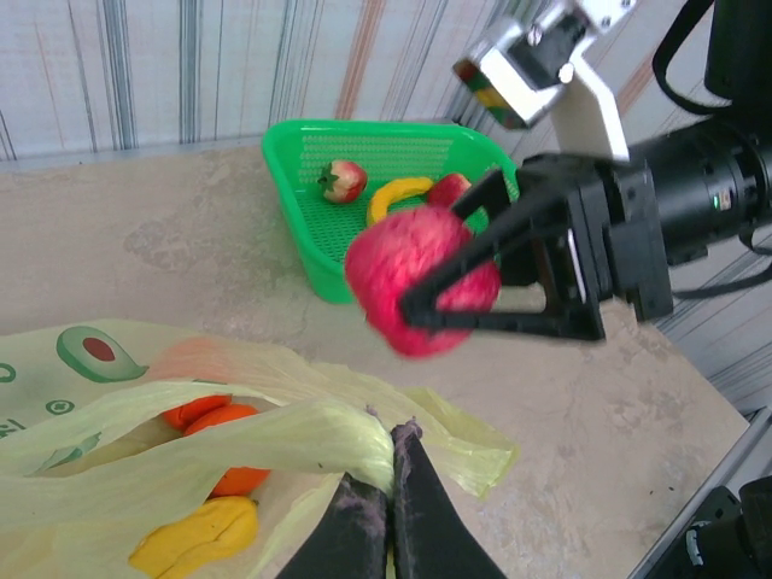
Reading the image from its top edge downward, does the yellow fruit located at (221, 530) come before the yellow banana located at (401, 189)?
no

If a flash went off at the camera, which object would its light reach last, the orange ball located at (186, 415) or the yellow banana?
the yellow banana

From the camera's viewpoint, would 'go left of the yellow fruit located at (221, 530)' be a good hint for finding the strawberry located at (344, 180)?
no

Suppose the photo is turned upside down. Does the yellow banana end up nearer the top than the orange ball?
no

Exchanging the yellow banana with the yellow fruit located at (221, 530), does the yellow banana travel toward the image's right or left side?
left

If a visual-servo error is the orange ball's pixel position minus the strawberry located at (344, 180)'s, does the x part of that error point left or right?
left

